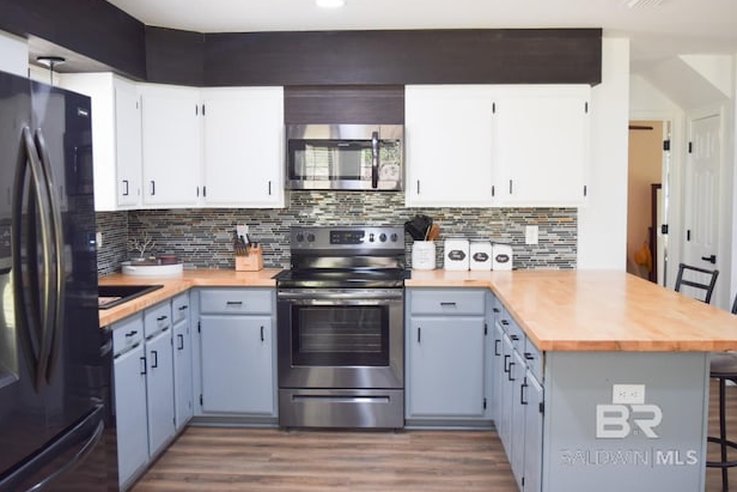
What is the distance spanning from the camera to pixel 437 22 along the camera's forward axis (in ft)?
12.0

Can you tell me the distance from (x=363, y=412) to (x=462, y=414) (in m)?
0.57

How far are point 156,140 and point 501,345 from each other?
2272 mm

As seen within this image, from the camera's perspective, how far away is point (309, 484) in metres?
3.11

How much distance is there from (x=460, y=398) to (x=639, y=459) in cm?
155

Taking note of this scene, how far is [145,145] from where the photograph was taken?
12.4 ft

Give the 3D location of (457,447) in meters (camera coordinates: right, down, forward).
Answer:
(0.49, 1.10, 3.56)

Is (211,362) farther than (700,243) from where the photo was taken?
No

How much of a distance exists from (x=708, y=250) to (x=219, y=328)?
3563 millimetres

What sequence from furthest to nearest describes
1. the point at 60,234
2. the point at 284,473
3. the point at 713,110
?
the point at 713,110, the point at 284,473, the point at 60,234

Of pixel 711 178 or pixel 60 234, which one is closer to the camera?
pixel 60 234

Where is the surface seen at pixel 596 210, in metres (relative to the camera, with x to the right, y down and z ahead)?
(1.44, -0.23, 4.14)

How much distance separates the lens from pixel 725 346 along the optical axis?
213 centimetres

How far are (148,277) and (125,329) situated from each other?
1.07 meters

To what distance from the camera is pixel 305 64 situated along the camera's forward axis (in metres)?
3.86

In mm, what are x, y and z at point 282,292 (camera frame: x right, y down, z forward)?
(-486, 265, 3710)

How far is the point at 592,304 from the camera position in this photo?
2858mm

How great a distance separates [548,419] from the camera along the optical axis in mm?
2253

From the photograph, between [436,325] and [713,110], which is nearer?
[436,325]

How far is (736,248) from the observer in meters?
4.47

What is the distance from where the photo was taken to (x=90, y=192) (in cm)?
226

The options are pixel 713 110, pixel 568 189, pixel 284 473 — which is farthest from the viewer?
pixel 713 110

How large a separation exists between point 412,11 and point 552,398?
7.06ft
